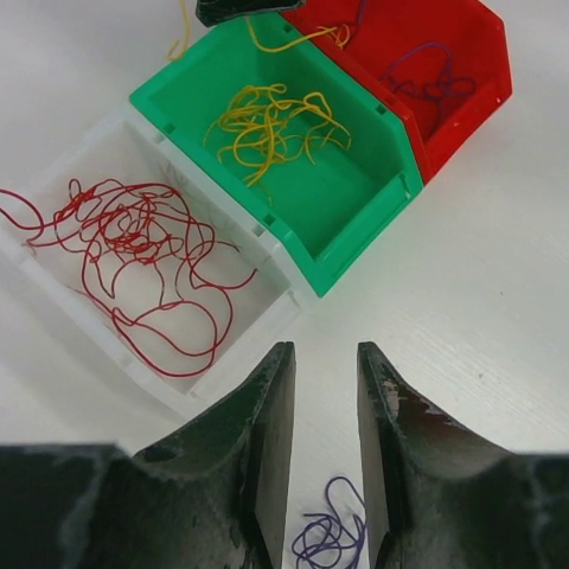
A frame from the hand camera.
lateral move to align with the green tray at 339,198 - 1.0cm right
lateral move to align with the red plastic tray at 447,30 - 9.8cm right
